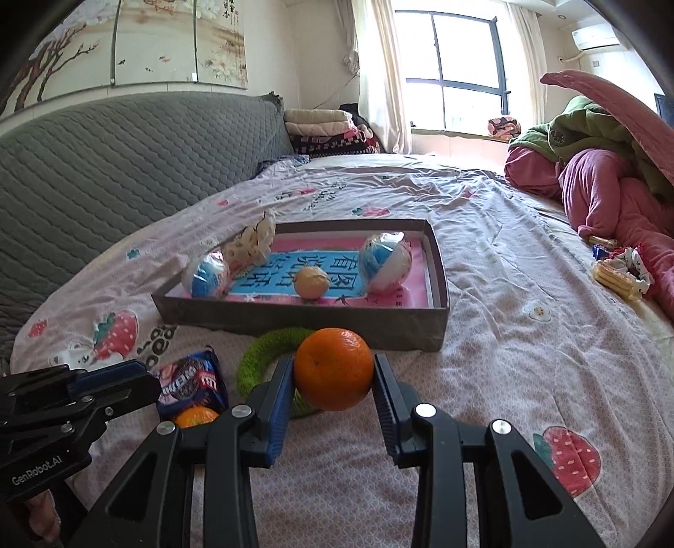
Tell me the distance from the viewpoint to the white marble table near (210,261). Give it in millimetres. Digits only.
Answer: Not in this picture.
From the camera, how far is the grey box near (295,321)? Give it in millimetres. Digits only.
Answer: 197
